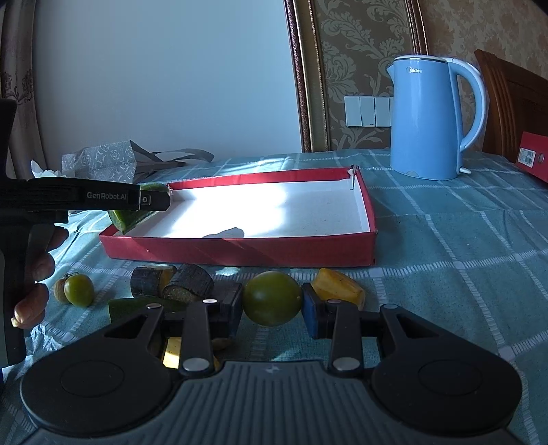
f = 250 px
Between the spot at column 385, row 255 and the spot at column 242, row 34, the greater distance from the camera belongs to the spot at column 242, row 34.
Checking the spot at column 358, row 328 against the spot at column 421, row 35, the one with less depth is the spot at column 358, row 328.
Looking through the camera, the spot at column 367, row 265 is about 21 cm away.
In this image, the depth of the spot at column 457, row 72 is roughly 30 cm.
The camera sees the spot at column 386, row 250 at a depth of 24 cm.
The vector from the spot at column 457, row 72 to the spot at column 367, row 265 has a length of 41 cm.
